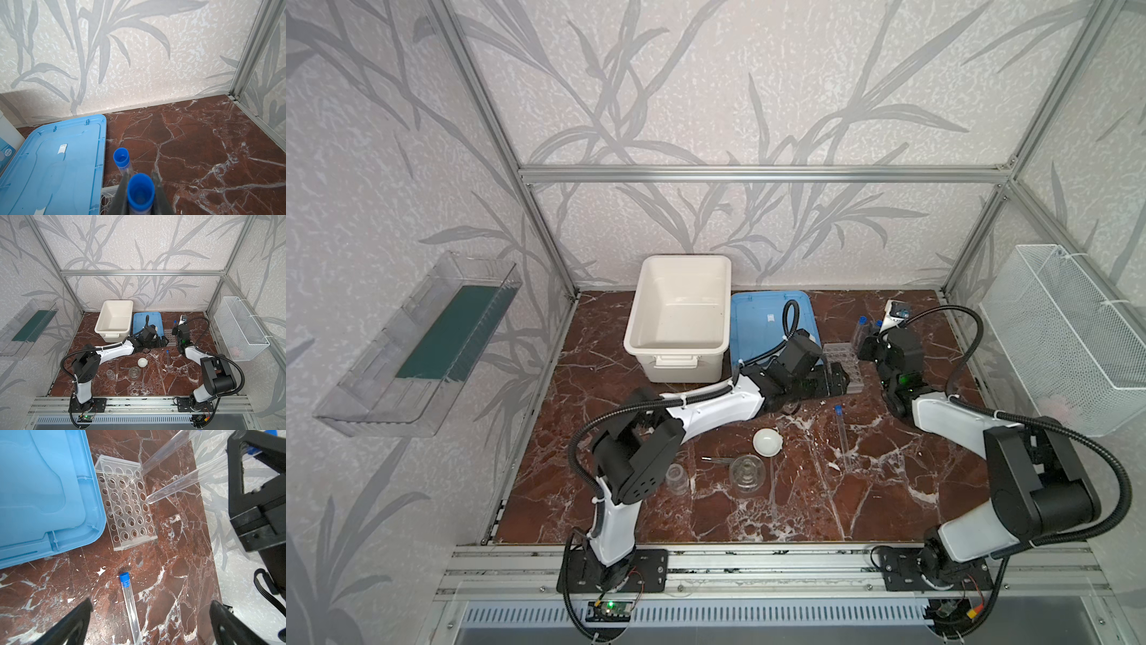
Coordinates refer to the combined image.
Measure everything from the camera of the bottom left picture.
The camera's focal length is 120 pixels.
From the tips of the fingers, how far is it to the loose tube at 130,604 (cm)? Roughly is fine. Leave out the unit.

13

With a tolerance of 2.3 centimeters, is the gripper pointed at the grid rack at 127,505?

No.

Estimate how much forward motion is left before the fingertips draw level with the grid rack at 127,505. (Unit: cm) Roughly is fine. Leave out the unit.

17

